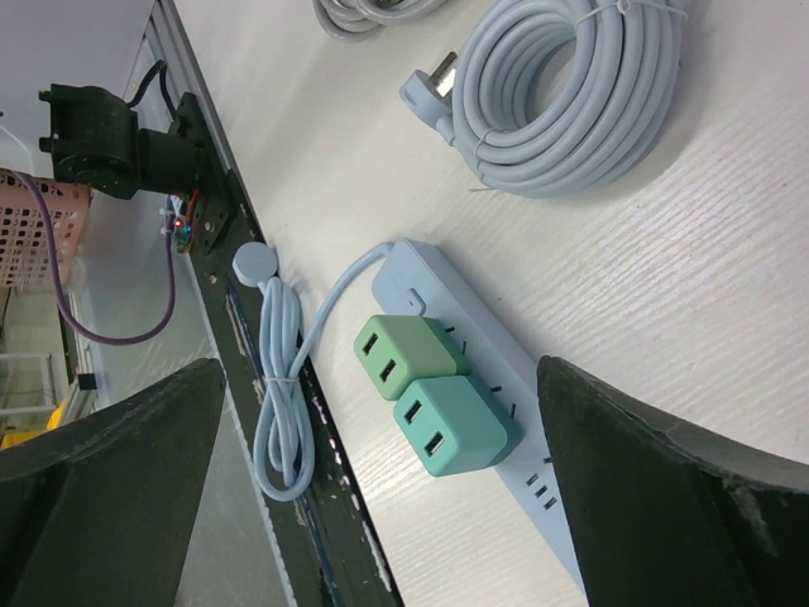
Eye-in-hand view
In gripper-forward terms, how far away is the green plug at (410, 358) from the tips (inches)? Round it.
2 inches
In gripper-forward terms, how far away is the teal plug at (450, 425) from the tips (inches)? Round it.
1 inch
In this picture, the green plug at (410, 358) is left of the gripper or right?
right
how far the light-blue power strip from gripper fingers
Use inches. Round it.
6 inches
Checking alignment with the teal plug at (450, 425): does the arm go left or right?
right
